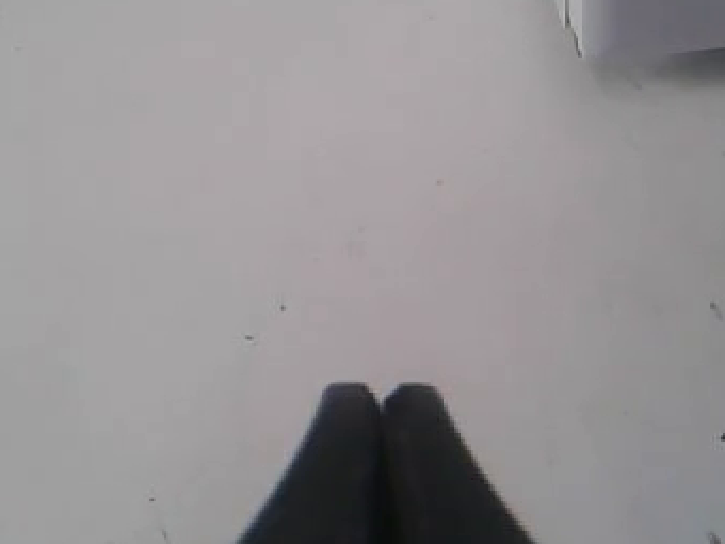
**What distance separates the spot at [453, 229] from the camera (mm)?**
~387mm

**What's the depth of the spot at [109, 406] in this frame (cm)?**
~34.4cm

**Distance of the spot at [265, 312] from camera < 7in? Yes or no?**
no

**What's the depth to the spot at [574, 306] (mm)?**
~351mm

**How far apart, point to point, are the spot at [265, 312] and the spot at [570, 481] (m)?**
~0.123m

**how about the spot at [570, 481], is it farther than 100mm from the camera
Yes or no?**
yes

